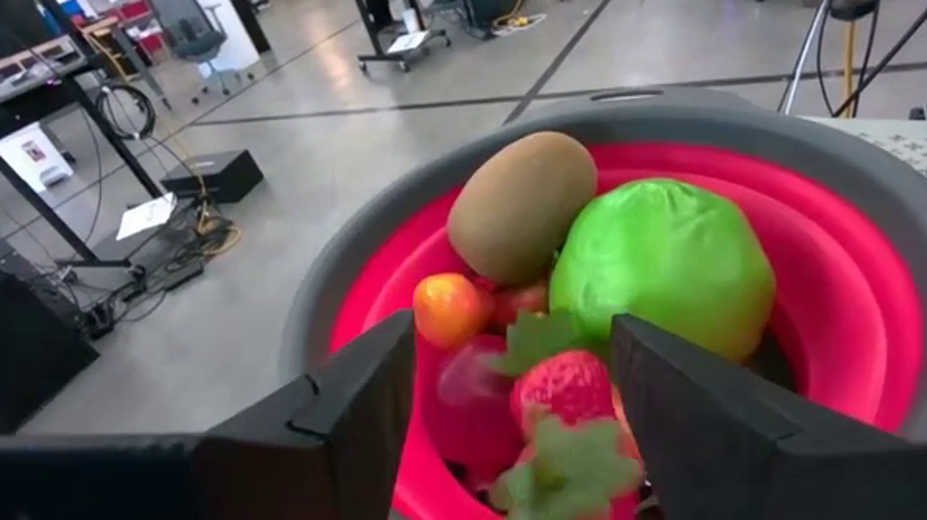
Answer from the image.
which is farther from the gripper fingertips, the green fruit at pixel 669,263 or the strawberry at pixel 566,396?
The green fruit.
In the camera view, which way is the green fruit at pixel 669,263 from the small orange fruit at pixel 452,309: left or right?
Right.
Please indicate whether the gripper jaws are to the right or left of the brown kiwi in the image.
Left.
